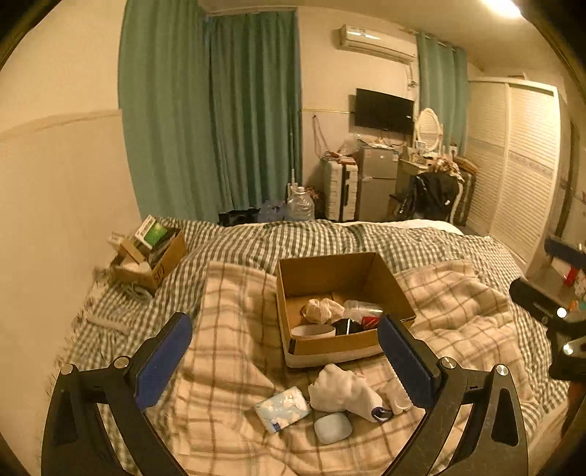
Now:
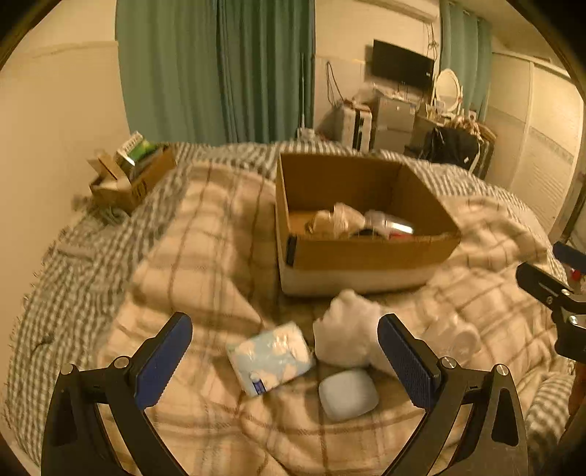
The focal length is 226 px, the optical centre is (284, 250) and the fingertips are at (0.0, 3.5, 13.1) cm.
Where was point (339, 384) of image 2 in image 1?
[327, 422]
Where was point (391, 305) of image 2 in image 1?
[363, 367]
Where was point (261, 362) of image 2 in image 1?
[277, 412]
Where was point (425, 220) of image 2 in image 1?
[390, 302]
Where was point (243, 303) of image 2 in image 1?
[262, 377]
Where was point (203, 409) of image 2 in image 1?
[244, 442]
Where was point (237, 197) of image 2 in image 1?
[247, 292]
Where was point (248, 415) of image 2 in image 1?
[270, 444]
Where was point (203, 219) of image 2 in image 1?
[226, 316]
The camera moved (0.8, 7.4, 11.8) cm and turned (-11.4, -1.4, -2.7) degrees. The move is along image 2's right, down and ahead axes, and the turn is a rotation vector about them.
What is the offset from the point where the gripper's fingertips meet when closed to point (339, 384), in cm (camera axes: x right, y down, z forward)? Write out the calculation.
In image 1: (327, 422)
Lens distortion: too large to triangulate
Depth by eye ≈ 16.7 cm
Right of the camera ≈ 4.8 cm
Down from the camera ≈ 11.6 cm
From the fingertips = (right, down, depth) - fingertips = (4.8, 11.6, 16.7) - (0.0, 3.5, 13.1) = (4.8, 8.1, 3.6) cm
If I closed now, would that point be between the fingertips? no
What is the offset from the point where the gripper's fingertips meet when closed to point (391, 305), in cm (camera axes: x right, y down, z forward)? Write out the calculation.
In image 1: (363, 367)
Lens distortion: too large to triangulate
Depth by eye ≈ 25.0 cm
Right of the camera ≈ 13.2 cm
Down from the camera ≈ 6.7 cm
From the fingertips = (right, down, depth) - fingertips = (13.2, 6.7, 25.0) - (0.0, 3.5, 13.1) = (13.2, 3.2, 11.9) cm
If I closed now, would that point be between the fingertips? no
